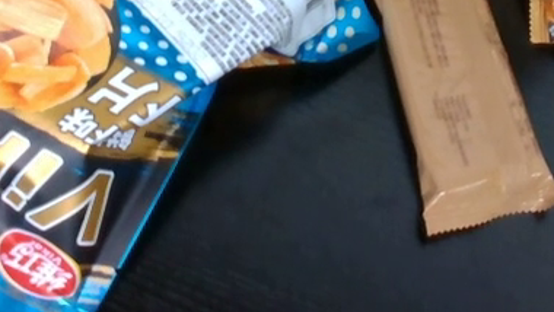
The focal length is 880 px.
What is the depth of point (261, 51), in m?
0.388
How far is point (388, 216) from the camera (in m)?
0.391
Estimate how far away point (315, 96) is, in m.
0.419
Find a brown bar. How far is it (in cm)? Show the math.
Position in the image: (458, 92)
Opposite edges: (401, 98), (511, 70)
Apparent span = √((511 − 401)² + (98 − 70)²) = 114 px
Actual span ≈ 5.6 cm
Depth = focal length × actual span / apparent span = 880 × 5.6 / 114 = 43.2 cm
